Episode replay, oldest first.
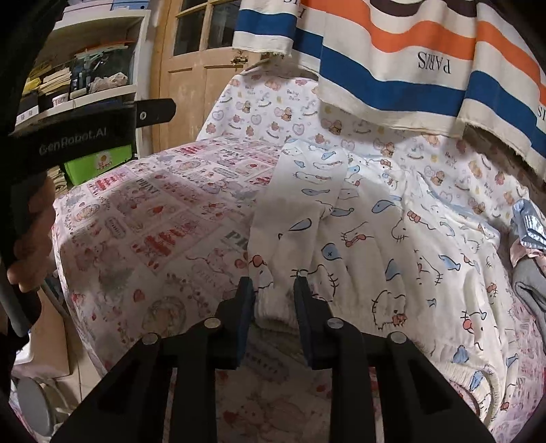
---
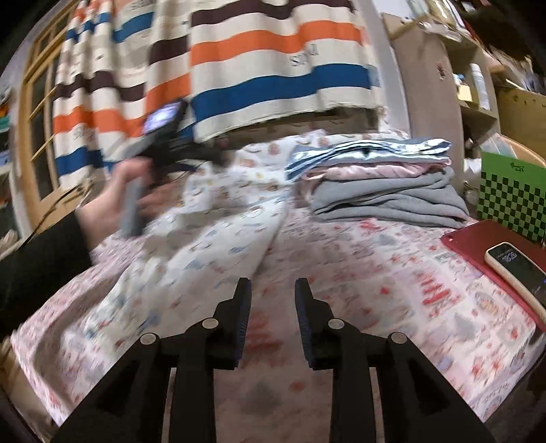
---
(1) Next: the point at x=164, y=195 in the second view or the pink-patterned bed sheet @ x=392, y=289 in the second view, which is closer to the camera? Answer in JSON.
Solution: {"value": "pink-patterned bed sheet @ x=392, y=289 in the second view"}
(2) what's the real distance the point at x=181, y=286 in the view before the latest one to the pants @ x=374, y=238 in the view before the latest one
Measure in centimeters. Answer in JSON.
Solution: {"value_cm": 17.5}
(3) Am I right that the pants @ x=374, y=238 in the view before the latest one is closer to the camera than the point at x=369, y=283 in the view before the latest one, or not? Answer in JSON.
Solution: {"value": false}
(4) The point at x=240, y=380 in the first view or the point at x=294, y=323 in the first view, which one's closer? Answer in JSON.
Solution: {"value": "point at x=240, y=380 in the first view"}
